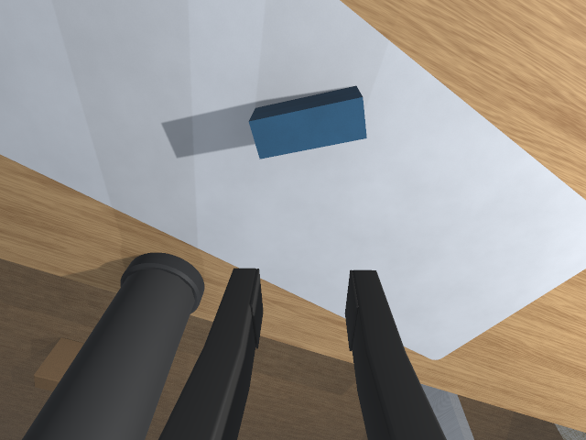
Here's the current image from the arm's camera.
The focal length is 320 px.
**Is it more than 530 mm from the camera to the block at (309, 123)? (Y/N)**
N.

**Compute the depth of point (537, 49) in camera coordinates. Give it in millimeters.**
232

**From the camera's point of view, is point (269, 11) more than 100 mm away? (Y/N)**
Y.

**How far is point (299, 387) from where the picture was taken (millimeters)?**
2113

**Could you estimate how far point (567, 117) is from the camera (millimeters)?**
258

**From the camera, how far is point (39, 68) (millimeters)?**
252

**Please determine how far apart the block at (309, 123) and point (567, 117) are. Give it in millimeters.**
210

